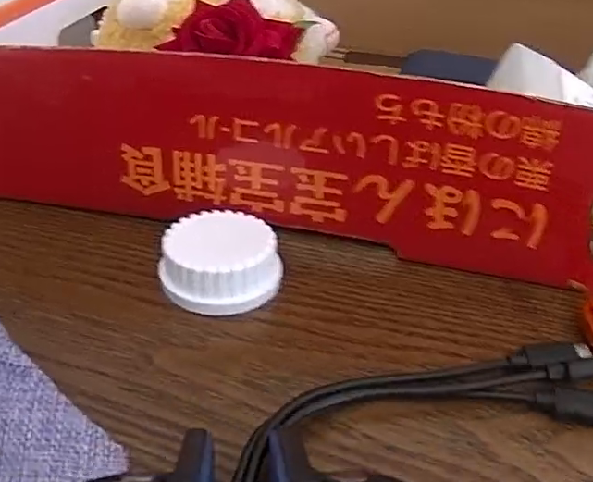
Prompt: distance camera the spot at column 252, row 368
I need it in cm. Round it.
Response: 20 centimetres.

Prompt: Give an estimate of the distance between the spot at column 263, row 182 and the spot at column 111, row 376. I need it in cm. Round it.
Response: 9 centimetres.

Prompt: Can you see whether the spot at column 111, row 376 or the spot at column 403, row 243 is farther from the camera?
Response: The spot at column 403, row 243.

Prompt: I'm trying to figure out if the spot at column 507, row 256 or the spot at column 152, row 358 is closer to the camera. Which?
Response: The spot at column 152, row 358.

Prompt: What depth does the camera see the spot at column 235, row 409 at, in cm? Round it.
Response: 19 centimetres.

